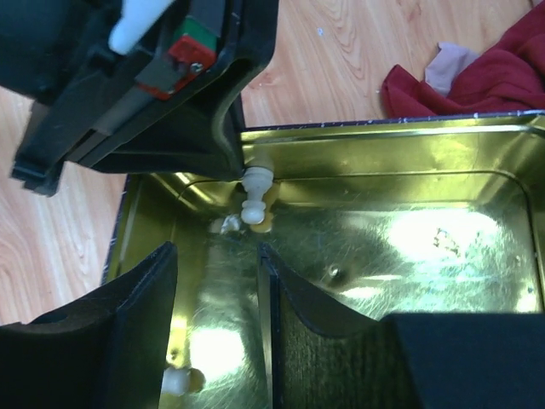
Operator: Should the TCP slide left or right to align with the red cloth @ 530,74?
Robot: right
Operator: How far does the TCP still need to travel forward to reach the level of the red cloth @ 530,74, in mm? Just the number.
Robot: 183
